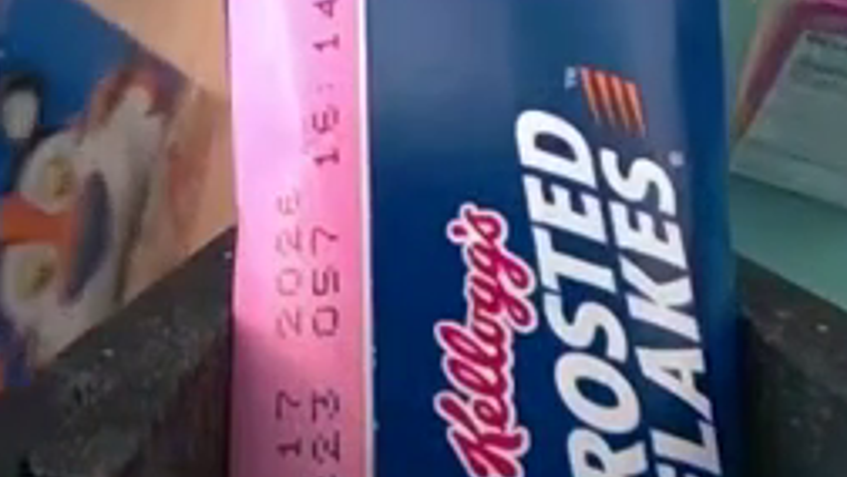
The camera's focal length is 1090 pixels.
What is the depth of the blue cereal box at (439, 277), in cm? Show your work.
Real span ≈ 3.7 cm
Edges: (236, 277), (731, 277)
Span in pixels = 731 − 236 = 495 px
Distance from the camera = focal length × real span / span in pixels = 1090 × 3.7 / 495 = 8.1 cm
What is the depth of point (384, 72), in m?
0.08
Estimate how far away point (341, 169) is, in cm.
8.1
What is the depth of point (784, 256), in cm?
23.8
